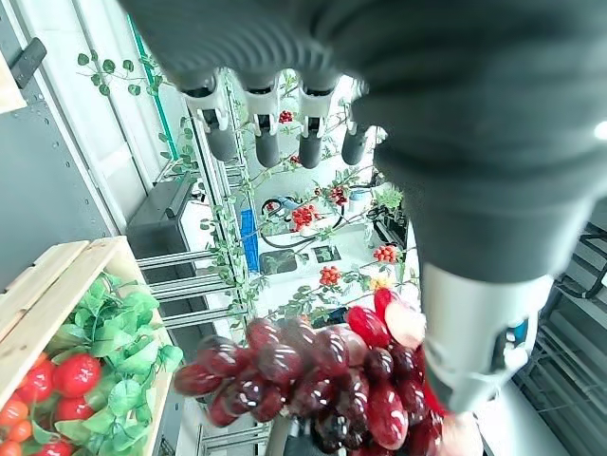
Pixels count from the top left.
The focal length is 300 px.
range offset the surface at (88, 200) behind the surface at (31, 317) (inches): 10.4
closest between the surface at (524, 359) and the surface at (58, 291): surface at (524, 359)
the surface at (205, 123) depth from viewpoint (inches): 5.8
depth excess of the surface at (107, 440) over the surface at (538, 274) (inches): 12.6
